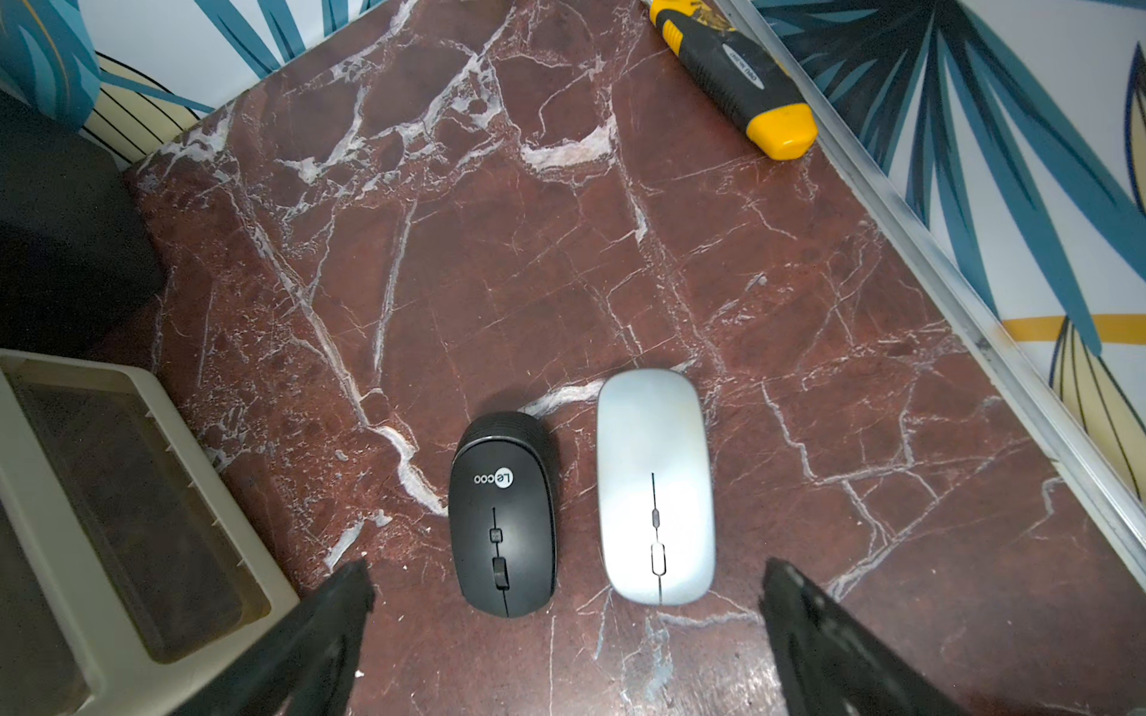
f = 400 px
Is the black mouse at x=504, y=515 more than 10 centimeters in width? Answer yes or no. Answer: no
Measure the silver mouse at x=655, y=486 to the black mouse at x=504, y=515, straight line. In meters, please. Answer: ~0.078 meters
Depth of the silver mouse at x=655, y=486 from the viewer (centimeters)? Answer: Close to 20.0 centimeters.
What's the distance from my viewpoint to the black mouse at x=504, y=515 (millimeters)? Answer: Maybe 205 millimeters.
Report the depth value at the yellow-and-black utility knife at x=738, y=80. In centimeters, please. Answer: The yellow-and-black utility knife at x=738, y=80 sits about 23.6 centimeters away.
